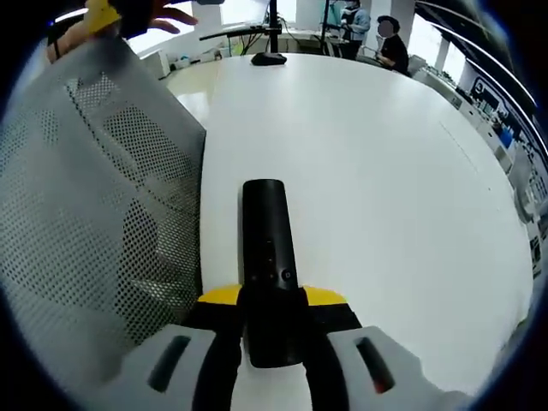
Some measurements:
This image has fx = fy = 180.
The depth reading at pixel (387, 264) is 133 millimetres.
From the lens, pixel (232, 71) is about 377 millimetres away.
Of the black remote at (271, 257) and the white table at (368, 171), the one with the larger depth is the white table.
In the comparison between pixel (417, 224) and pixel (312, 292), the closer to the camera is pixel (312, 292).
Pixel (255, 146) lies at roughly 206 millimetres from the camera.
